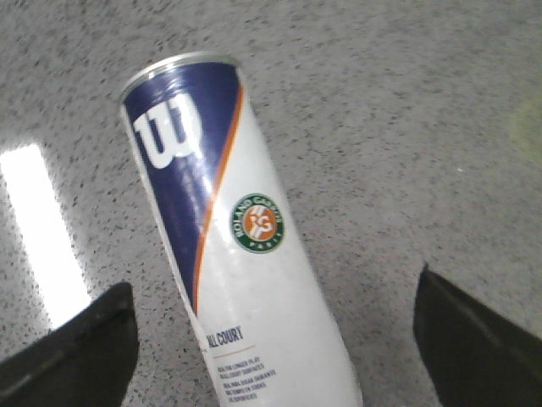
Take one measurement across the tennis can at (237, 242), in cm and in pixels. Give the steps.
True span ≈ 6.3 cm
Edge pixels: (171, 266), (293, 222)
Span in the image = √((293 − 171)² + (266 − 222)²) = 130 px
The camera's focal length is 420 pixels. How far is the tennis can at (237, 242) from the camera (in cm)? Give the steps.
Depth = focal length × true span / span in the image = 420 × 6.3 / 130 = 20.4 cm
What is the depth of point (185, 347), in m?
0.250
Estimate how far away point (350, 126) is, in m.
0.312
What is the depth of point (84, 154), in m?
0.260
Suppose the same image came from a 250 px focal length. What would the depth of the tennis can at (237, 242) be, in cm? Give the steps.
Depth = focal length × true span / span in the image = 250 × 6.3 / 130 = 12.1 cm
